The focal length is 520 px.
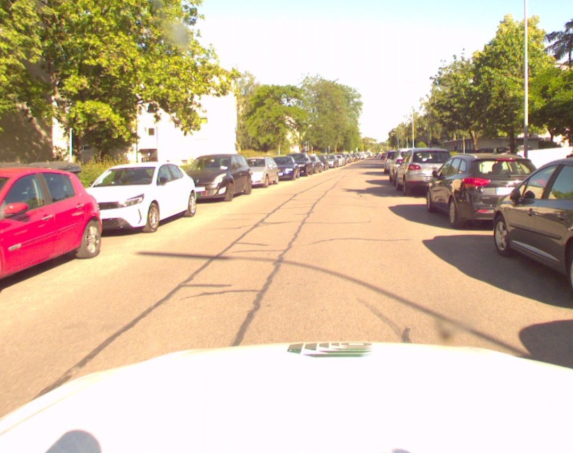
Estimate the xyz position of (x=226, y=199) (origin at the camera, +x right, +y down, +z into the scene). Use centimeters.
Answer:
(-197, -96, 1746)

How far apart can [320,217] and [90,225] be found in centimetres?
545

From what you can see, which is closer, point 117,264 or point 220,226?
point 117,264

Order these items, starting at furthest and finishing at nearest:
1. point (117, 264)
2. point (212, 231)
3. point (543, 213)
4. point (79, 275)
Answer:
1. point (212, 231)
2. point (117, 264)
3. point (79, 275)
4. point (543, 213)

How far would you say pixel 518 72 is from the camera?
23.3 meters

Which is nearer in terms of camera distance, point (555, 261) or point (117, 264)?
point (555, 261)

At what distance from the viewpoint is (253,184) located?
2078cm

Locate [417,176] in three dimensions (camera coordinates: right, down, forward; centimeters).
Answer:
(432, -164, 1662)

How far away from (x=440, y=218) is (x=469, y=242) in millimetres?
3140

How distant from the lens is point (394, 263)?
23.5 ft

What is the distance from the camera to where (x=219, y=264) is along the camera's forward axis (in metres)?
7.65

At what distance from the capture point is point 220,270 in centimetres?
731

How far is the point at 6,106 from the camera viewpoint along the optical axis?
18.9 m

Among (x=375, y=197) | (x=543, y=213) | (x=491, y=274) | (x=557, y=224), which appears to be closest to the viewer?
(x=557, y=224)

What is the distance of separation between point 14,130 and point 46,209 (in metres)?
25.0

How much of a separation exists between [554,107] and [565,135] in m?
1.71

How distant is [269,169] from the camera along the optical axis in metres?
24.2

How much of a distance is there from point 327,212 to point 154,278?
677 centimetres

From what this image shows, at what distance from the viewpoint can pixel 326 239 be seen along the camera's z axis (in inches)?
366

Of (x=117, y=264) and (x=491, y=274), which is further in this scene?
(x=117, y=264)

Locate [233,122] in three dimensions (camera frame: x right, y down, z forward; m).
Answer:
(-6.94, -13.78, 68.58)

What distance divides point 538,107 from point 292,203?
1146cm

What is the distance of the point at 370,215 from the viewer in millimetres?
12561
